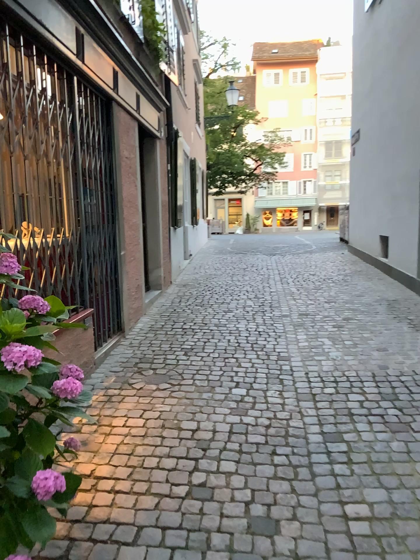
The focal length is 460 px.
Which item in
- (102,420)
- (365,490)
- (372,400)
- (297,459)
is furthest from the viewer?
(372,400)

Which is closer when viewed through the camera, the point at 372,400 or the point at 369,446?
the point at 369,446

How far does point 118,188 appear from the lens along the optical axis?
4.20m

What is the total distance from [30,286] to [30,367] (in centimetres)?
137

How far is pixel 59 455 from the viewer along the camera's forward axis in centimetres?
154

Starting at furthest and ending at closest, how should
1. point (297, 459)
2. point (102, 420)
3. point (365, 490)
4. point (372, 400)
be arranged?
point (372, 400) > point (102, 420) > point (297, 459) > point (365, 490)

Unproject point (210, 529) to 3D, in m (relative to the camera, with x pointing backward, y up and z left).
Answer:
(-1.82, -1.00, 0.00)

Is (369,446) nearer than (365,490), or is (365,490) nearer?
(365,490)

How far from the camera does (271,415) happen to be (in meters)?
2.77

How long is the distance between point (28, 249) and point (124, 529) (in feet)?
5.18

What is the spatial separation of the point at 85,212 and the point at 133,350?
1.23 metres

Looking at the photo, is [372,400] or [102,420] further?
[372,400]

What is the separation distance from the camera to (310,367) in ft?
11.5

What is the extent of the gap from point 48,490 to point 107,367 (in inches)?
94.5

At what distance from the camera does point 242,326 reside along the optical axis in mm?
4699

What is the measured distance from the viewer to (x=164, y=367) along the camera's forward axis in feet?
11.7

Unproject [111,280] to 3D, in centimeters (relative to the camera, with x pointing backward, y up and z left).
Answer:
(-413, -5, 87)

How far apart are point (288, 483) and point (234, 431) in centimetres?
52

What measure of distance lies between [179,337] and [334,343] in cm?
141

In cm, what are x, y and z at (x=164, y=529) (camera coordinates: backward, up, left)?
(-182, -100, 18)

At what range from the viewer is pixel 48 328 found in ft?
4.94

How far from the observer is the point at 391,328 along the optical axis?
4.37m

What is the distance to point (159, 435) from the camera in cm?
253
